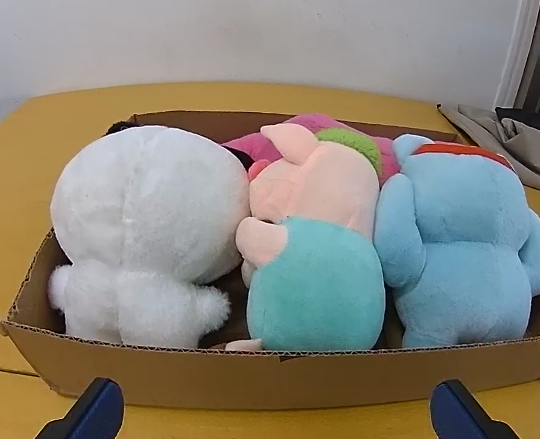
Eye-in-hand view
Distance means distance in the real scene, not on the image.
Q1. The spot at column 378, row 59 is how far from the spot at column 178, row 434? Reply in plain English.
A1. Somewhere around 92.0 centimetres.

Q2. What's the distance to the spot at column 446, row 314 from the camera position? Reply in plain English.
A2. Roughly 23.5 centimetres from the viewpoint.

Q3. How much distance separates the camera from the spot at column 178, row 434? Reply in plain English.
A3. It's roughly 22.0 centimetres from the lens.

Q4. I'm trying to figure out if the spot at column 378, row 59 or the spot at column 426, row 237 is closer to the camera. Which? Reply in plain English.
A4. The spot at column 426, row 237.

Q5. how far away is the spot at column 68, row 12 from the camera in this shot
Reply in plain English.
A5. That's 72.7 centimetres.

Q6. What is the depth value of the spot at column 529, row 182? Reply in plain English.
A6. Depth: 59.4 centimetres.

